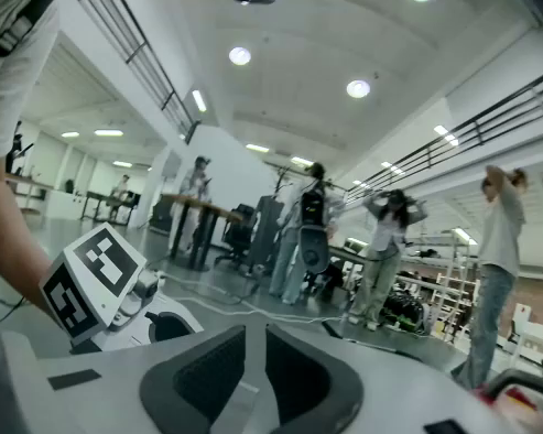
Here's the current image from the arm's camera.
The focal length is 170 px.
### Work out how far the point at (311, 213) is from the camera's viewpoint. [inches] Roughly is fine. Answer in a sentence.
In camera coordinates, the point at (311, 213) has a depth of 61 inches.

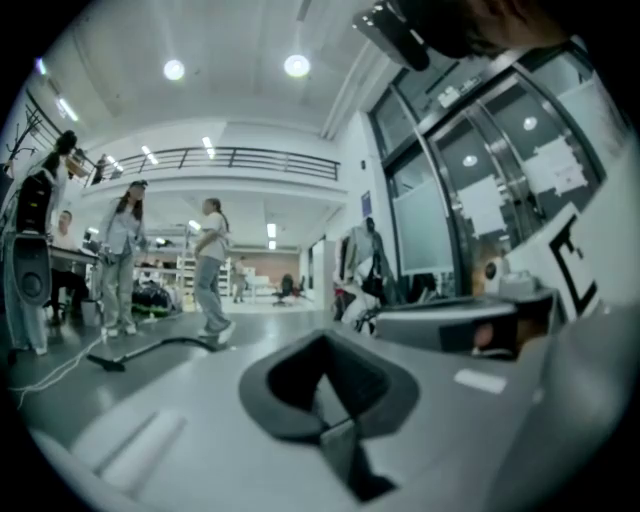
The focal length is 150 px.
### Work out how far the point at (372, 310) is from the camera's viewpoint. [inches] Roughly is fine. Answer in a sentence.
In camera coordinates, the point at (372, 310) has a depth of 60 inches.

